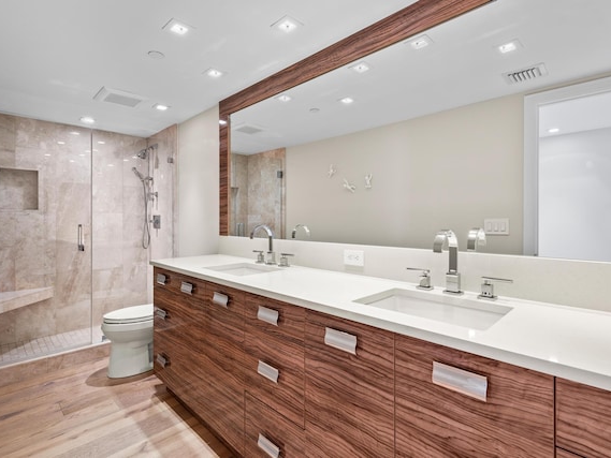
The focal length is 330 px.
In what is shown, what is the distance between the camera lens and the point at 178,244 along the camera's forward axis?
3.44 metres

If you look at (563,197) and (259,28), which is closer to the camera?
(563,197)

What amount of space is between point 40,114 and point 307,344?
11.3 feet

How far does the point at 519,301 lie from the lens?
1280 millimetres

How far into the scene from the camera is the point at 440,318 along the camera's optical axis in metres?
1.38

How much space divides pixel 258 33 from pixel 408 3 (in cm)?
78

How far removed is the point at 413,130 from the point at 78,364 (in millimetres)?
3285

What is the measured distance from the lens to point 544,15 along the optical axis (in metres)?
1.28

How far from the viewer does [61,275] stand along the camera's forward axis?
340 centimetres

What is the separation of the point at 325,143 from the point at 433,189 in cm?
76

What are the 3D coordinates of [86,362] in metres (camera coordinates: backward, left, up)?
(-2.94, 1.97, -1.19)

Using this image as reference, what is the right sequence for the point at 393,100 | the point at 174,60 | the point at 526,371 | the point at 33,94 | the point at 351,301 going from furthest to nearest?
the point at 33,94, the point at 174,60, the point at 393,100, the point at 351,301, the point at 526,371

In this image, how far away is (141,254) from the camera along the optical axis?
12.8 feet

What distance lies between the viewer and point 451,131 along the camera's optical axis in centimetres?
153

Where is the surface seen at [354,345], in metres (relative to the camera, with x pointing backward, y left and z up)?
(-1.10, -0.16, -0.38)

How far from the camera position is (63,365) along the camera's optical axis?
282 centimetres

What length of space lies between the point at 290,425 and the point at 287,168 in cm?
156

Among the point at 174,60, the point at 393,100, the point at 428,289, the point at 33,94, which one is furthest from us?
the point at 33,94

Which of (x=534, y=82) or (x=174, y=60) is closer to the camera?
(x=534, y=82)

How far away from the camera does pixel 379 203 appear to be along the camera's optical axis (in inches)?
71.5

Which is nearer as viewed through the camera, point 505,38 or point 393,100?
point 505,38

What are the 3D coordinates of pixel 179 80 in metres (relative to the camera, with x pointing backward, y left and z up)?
(-2.42, 0.92, 1.09)

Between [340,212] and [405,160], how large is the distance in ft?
1.62
